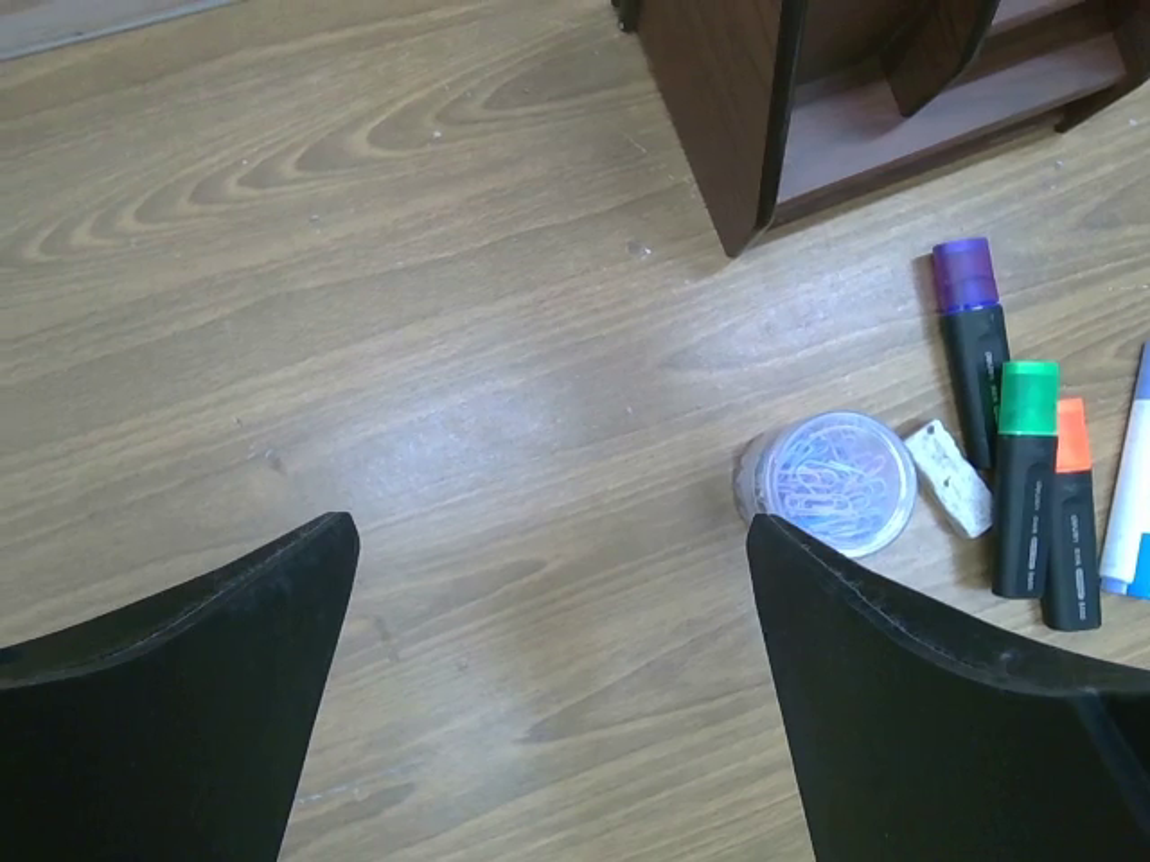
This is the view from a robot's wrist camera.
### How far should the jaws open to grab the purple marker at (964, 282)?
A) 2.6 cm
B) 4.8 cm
A

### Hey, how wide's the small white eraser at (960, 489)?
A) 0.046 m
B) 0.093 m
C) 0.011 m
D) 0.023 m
D

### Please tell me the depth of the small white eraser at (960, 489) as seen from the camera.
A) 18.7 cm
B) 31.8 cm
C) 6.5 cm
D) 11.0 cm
B

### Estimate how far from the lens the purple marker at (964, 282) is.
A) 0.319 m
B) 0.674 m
A

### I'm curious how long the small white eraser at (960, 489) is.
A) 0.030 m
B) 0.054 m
B

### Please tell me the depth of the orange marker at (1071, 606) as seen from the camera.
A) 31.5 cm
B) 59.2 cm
A

